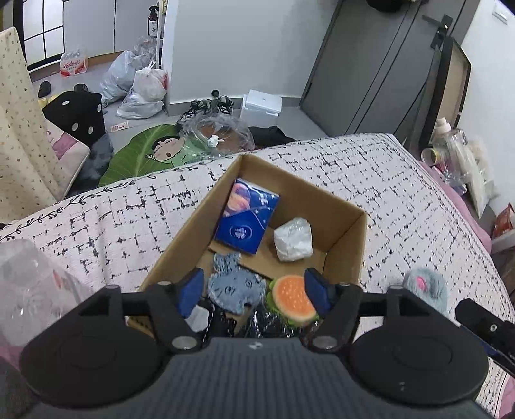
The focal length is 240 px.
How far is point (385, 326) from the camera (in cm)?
6.1
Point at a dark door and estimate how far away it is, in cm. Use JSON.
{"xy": [380, 64], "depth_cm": 95.2}
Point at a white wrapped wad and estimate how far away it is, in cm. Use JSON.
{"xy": [293, 238], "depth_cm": 26.5}
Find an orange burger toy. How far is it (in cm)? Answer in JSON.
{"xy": [293, 300], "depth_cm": 22.4}
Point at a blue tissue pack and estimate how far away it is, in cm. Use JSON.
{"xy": [246, 219], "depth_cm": 26.2}
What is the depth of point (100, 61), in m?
1.493
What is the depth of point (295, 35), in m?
1.099
